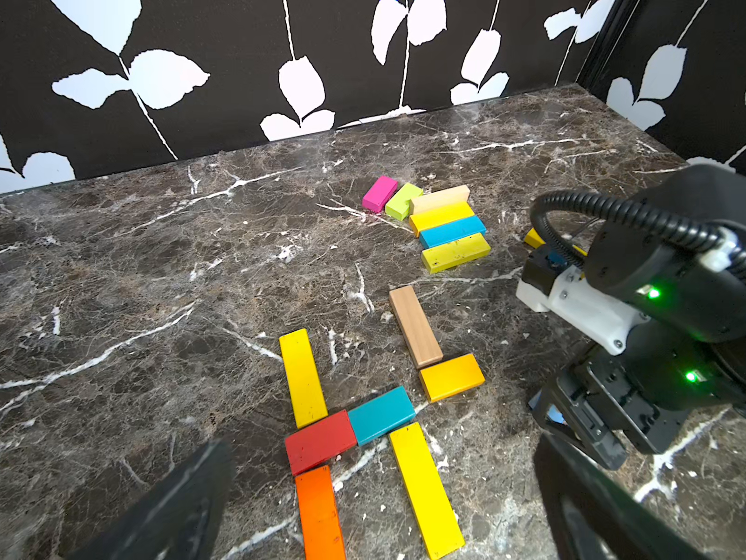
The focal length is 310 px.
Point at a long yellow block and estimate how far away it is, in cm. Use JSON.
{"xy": [440, 531], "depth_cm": 24.8}
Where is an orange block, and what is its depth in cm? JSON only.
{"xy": [322, 535], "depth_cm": 24.6}
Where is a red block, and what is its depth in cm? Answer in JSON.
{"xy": [322, 440], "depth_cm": 28.1}
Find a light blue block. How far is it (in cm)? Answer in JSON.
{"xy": [384, 413], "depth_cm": 29.5}
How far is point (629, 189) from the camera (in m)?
0.512
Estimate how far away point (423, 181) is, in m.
0.512
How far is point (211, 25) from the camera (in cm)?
44.7
